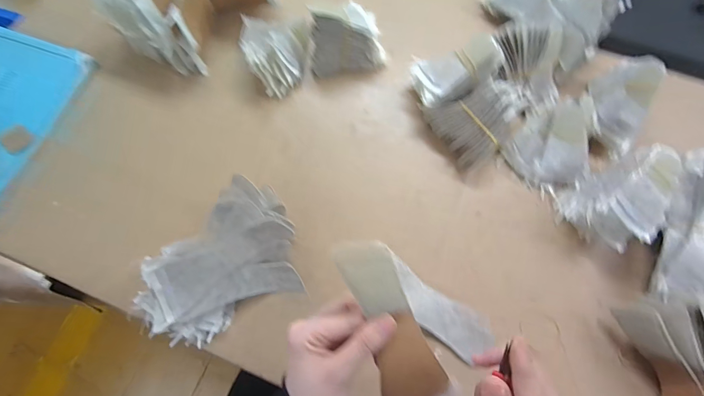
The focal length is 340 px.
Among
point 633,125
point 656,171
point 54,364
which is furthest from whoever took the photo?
point 54,364

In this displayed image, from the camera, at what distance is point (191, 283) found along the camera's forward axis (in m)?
0.376

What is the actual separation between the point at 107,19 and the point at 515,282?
637mm

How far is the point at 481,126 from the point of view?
1.426 feet

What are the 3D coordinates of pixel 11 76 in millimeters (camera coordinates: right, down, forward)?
(-488, -174, 491)

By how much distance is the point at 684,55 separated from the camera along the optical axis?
20.40 inches

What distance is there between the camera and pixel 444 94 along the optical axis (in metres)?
0.437

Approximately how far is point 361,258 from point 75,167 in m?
0.459

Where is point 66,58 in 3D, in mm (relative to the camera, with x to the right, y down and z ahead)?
(-411, -200, 494)

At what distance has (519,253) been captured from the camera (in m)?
0.433

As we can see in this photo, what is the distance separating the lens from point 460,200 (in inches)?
17.77

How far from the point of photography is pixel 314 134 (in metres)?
0.485

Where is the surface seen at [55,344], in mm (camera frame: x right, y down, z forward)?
(-921, 455, 1065)

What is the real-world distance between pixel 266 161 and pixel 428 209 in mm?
231

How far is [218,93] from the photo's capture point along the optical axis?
51.7 centimetres

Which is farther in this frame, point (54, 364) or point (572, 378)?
point (54, 364)

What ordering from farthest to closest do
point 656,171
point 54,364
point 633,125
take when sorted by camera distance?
1. point 54,364
2. point 633,125
3. point 656,171

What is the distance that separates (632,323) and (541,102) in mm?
286

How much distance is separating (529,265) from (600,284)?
8.6 cm

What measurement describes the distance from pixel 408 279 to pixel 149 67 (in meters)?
0.489

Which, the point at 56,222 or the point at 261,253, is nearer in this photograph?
the point at 261,253

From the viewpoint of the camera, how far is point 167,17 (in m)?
0.430

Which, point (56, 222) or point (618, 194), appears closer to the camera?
point (618, 194)
